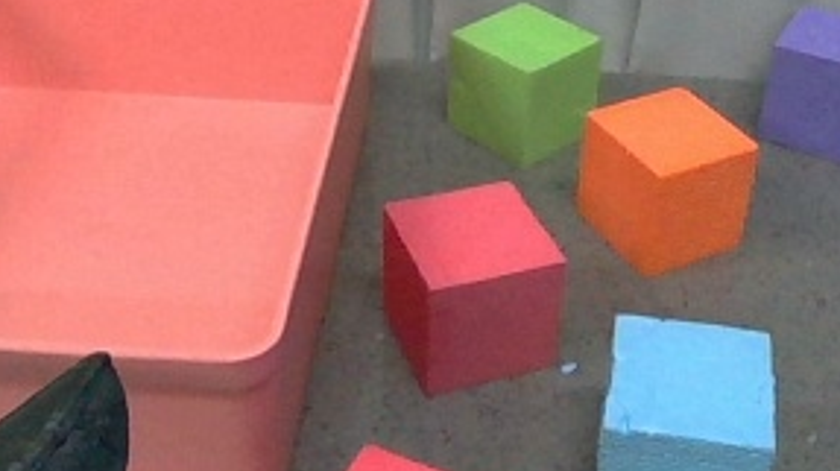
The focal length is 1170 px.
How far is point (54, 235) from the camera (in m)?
0.574
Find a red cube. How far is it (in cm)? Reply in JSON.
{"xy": [472, 264], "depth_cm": 47.0}
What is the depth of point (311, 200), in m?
0.434
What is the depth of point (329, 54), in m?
0.672
